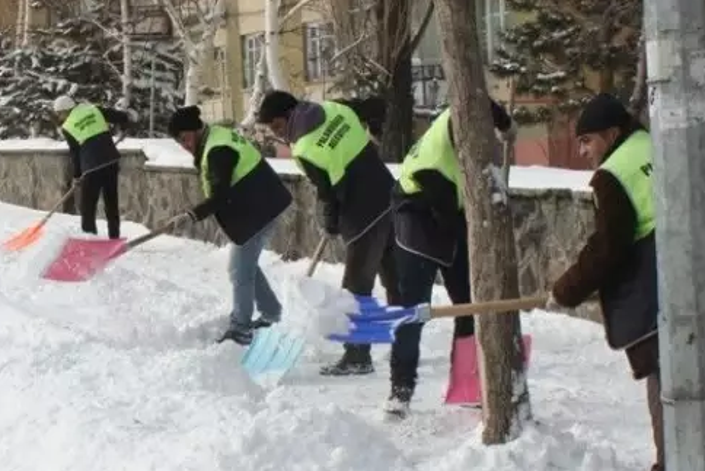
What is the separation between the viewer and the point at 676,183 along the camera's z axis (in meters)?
4.48

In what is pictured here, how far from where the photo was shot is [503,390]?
6.46 meters

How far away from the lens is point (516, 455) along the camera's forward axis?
6.21 metres

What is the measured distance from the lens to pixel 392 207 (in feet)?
25.1

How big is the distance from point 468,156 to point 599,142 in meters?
1.01

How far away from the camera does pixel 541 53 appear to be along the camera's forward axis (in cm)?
2183

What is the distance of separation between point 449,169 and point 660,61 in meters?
2.94

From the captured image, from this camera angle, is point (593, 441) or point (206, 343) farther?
point (206, 343)

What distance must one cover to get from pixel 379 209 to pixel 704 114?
12.8ft

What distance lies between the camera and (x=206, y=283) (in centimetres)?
1250

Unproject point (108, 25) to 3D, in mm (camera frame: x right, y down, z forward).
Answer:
(-4828, -4178, 29250)

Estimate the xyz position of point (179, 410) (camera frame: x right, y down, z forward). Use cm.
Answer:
(-70, 71, 604)

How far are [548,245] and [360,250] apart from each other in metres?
2.20

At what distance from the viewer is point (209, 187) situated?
9.03m

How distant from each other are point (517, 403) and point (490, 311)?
702 millimetres

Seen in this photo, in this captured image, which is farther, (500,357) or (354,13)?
(354,13)

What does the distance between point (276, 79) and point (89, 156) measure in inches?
170

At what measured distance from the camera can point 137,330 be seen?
9.41 m

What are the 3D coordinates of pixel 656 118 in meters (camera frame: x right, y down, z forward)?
(0.87, -0.34, 4.48)

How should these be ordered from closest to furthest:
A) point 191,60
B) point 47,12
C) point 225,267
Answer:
1. point 225,267
2. point 191,60
3. point 47,12

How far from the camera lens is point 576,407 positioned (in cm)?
743

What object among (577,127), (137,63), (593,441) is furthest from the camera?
(137,63)

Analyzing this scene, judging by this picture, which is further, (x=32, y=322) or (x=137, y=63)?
(x=137, y=63)
